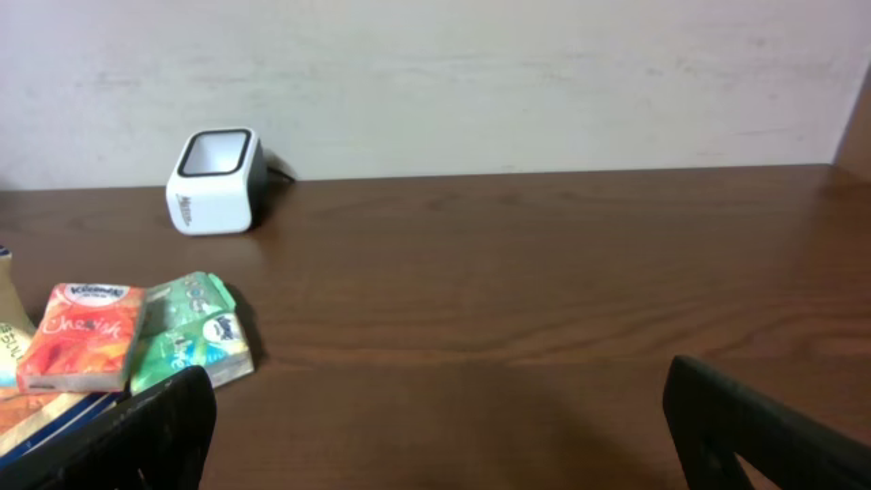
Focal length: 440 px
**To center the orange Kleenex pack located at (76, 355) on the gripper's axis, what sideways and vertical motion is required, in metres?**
Left by 0.212 metres and down by 0.098 metres

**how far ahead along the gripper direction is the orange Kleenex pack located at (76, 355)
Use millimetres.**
Approximately 135 millimetres

